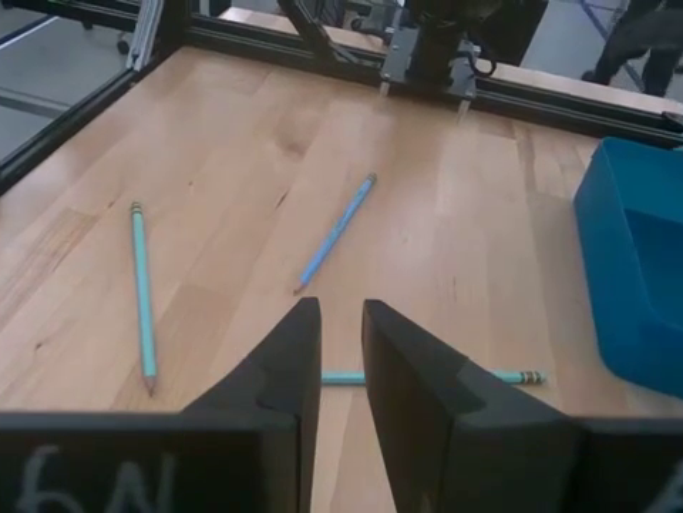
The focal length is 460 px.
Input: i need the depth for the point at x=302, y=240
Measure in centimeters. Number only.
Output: 39.5
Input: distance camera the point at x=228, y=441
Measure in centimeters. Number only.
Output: 3.4
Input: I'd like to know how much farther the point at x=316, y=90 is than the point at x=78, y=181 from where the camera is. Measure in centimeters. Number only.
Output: 20.9
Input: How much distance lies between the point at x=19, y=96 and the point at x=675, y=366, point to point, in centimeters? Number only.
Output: 254.4
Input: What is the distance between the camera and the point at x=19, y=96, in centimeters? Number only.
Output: 200.0
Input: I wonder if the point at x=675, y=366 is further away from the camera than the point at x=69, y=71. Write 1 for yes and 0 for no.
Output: 0
